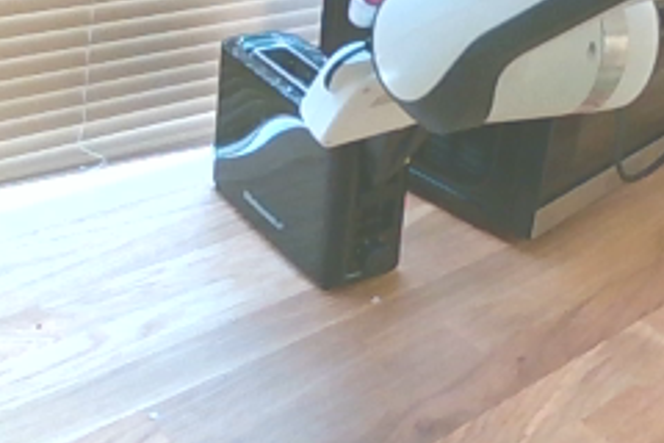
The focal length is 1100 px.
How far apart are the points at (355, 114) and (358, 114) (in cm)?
0.3
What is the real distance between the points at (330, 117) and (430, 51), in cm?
18.2
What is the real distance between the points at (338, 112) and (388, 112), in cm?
4.9
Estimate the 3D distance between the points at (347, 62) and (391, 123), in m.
0.088
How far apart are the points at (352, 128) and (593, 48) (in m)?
0.213
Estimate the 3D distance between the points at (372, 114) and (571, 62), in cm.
19.6
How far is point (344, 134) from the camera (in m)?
0.774
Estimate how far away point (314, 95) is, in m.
0.762
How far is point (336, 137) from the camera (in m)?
0.770
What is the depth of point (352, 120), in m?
0.764
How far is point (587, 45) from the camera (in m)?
0.635
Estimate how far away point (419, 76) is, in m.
0.600
